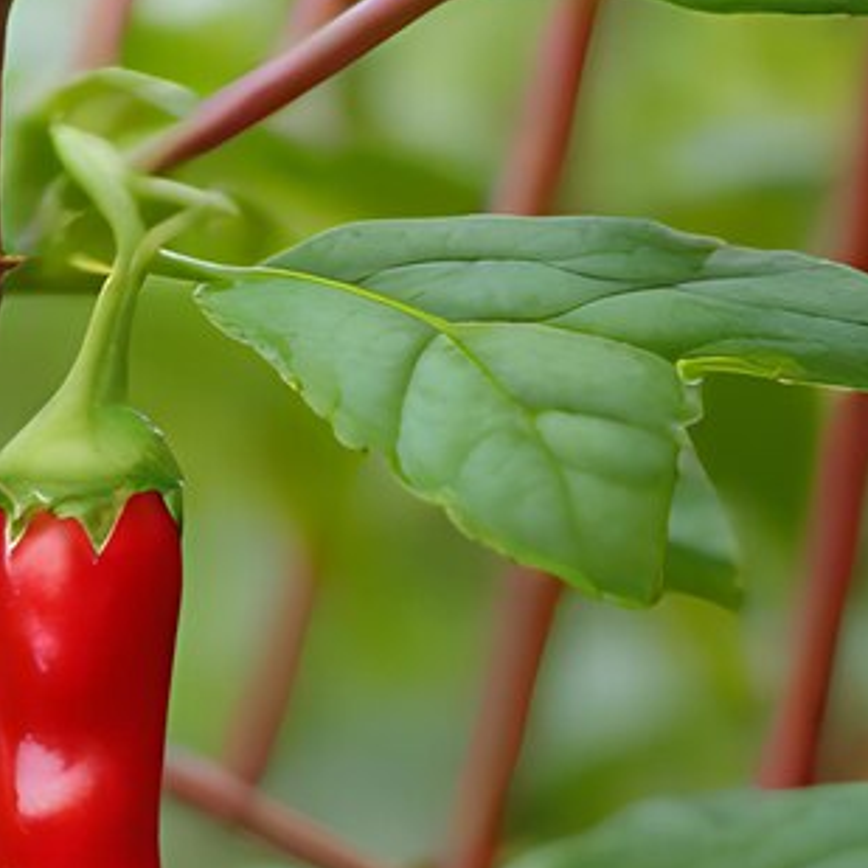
> Estimate, in the real 3D scene, the distance from pixel (66, 678) to the green calyx at (96, 386). I need it in metres.
0.025 m
> Pixel (251, 453) or the green calyx at (96, 386): which one is farther away from the camera?
pixel (251, 453)
> Along the camera's optical axis, how much farther is pixel (189, 405) than pixel (66, 678)? I need it in metres.
0.196 m
